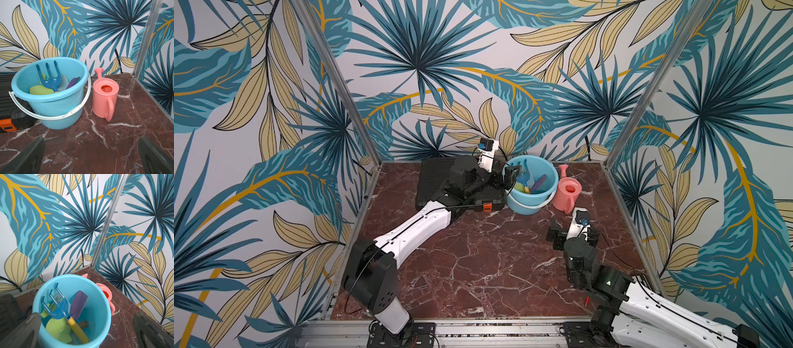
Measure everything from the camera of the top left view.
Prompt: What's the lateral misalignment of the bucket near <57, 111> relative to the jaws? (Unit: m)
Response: 0.10 m left

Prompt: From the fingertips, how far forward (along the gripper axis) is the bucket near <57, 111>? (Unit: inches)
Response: 6 in

